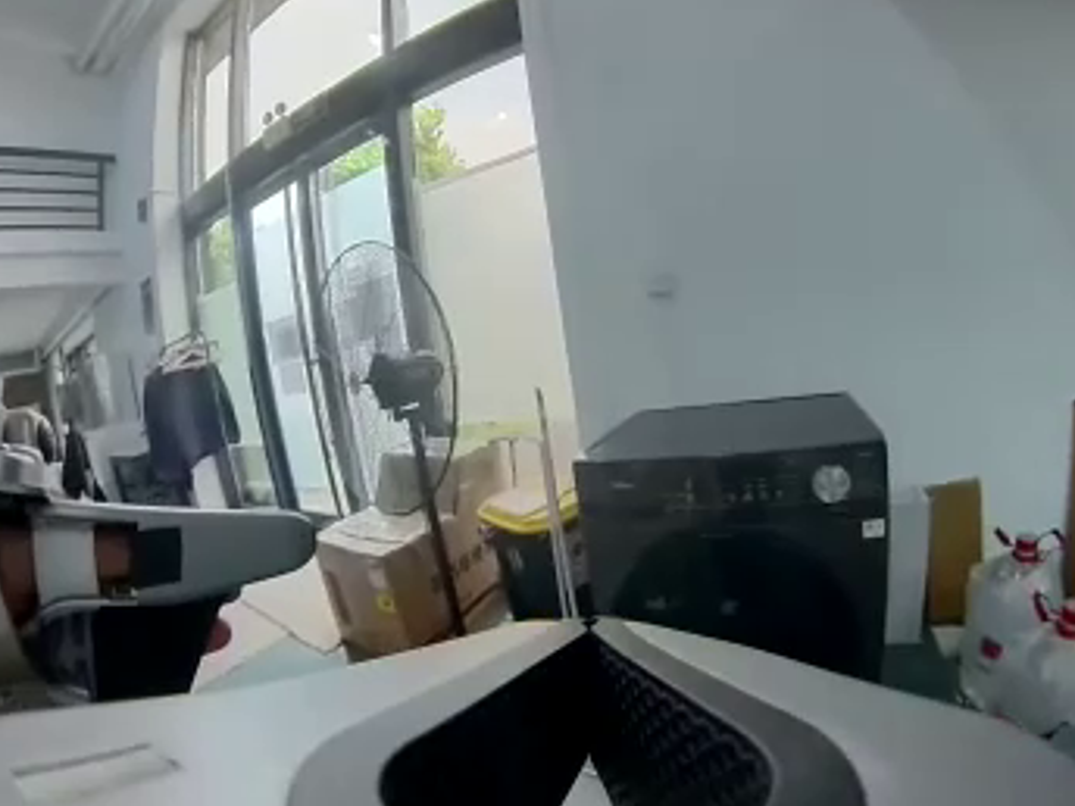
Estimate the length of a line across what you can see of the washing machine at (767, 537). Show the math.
Actual size ≈ 56.8 cm
Opposite edges: (585, 537), (889, 537)
Size in the image = 889 - 585 = 304 px
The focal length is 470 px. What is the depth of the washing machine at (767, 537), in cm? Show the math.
Depth = focal length × actual size / size in the image = 470 × 56.8 / 304 = 87.8 cm
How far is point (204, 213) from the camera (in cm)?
285.6
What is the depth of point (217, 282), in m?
2.953
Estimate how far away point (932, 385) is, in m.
1.264
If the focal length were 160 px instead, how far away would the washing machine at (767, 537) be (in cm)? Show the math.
Depth = focal length × actual size / size in the image = 160 × 56.8 / 304 = 29.9 cm
